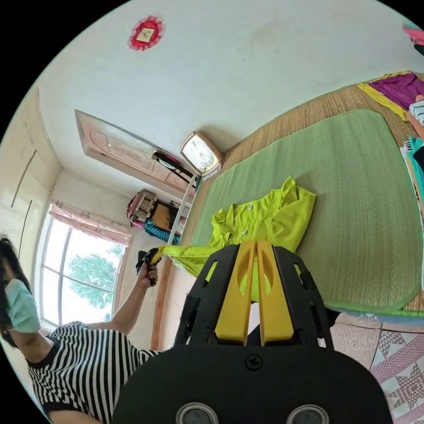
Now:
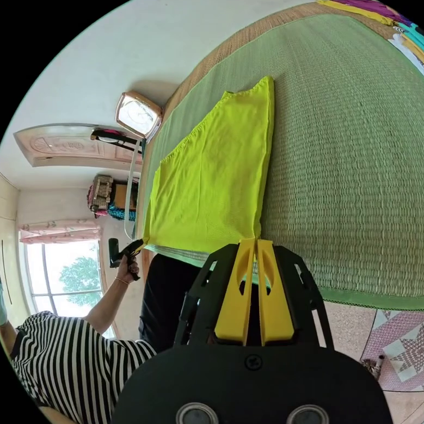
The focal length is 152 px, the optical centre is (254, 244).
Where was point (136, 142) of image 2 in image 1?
[192, 176]
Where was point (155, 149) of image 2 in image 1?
[213, 191]
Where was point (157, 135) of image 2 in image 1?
[215, 179]
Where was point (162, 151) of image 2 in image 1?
[222, 197]
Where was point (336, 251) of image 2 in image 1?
[343, 283]
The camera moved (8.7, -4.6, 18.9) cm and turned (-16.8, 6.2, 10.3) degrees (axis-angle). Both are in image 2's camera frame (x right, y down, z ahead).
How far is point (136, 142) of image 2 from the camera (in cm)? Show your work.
Same point in image 1: (192, 176)
Lens distortion: too large to triangulate
Depth by eye ≈ 91.8 cm
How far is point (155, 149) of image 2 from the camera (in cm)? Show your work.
Same point in image 1: (213, 191)
Lens distortion: too large to triangulate
Depth by eye ≈ 68.7 cm
